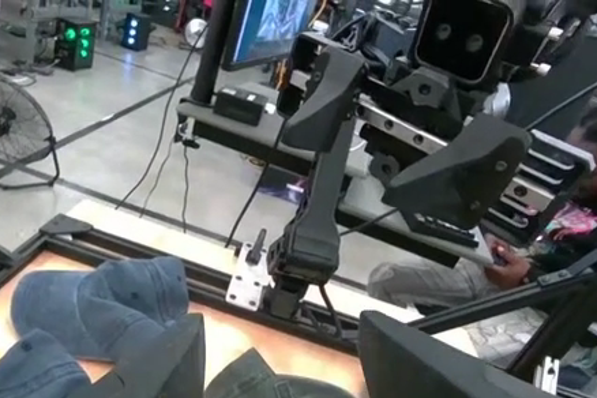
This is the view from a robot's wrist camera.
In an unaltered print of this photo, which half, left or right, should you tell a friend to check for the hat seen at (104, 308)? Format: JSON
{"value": "left"}
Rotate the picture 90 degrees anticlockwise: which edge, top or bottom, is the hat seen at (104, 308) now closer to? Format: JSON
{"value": "bottom"}
